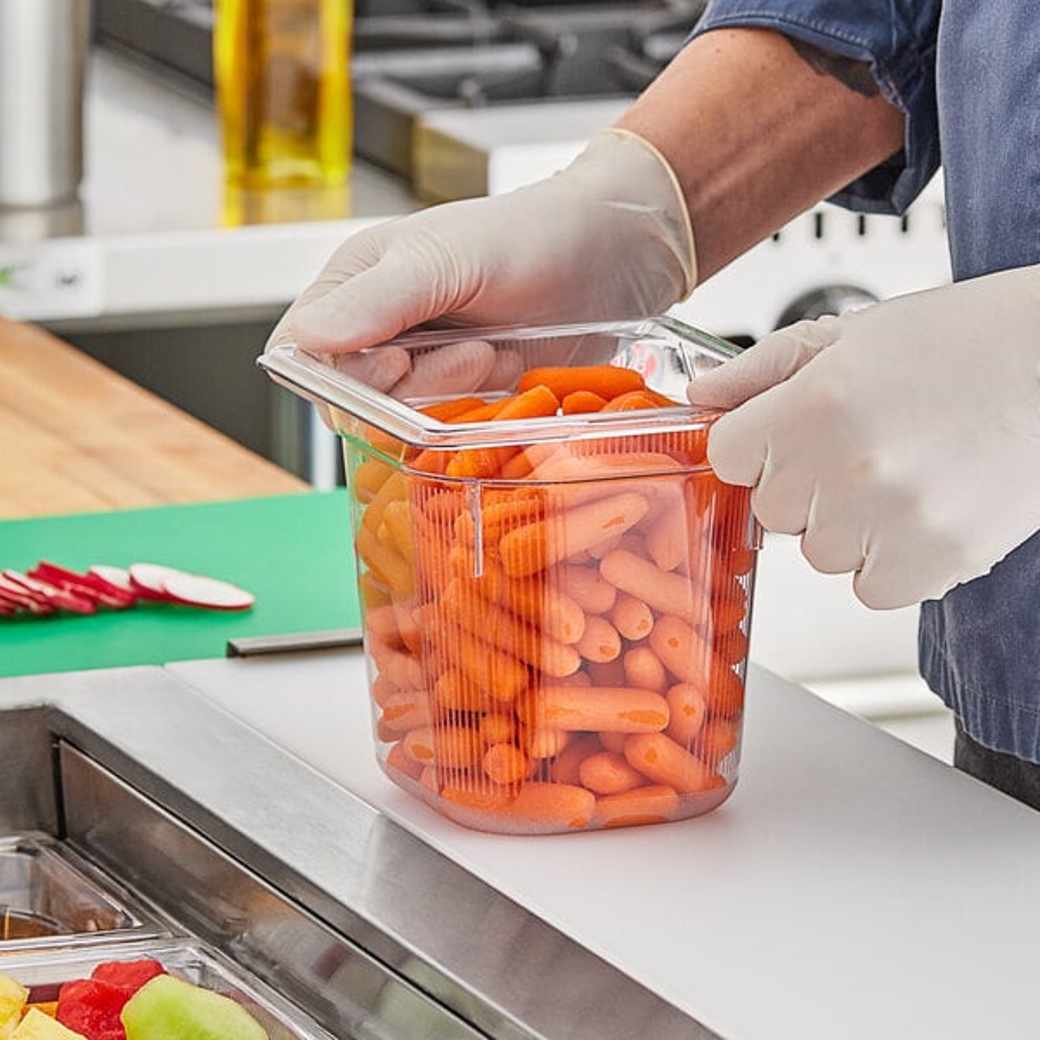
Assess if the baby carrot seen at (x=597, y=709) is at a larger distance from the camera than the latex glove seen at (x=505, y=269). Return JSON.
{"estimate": false}
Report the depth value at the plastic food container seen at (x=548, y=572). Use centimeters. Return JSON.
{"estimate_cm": 110.7}
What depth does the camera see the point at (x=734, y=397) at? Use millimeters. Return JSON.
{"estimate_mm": 1130}
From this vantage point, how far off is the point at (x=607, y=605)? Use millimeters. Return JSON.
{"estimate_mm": 1109}
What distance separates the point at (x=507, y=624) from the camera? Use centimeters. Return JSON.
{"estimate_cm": 111.5}
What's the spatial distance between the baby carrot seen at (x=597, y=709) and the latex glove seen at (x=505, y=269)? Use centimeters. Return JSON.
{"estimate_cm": 27.3}
